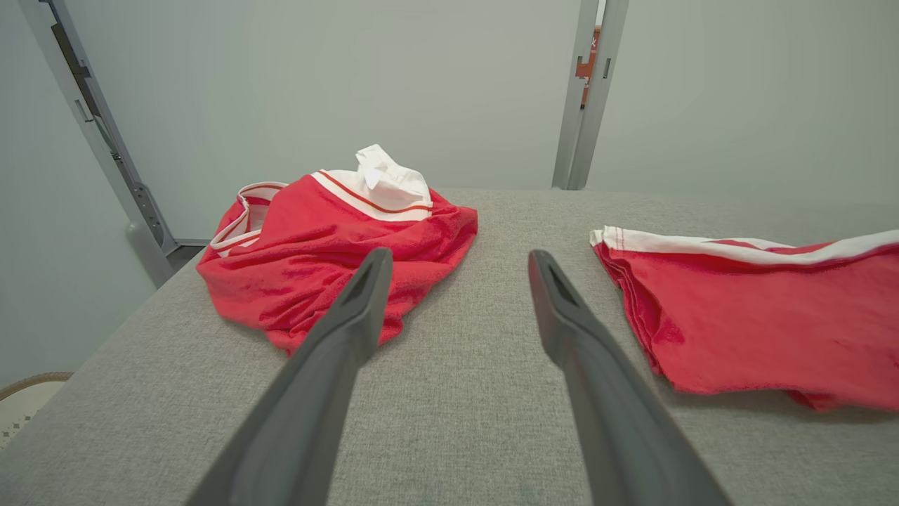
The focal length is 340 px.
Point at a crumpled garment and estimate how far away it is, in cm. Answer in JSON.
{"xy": [330, 260], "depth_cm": 24.0}
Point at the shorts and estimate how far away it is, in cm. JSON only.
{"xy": [759, 316], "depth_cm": 22.0}
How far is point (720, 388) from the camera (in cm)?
17.9
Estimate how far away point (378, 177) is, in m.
0.300
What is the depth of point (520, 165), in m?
0.741
